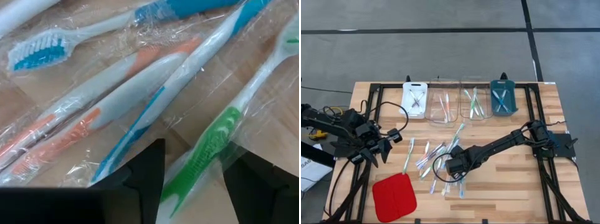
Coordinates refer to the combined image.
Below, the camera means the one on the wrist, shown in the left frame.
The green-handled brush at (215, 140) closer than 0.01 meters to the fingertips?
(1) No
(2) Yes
1
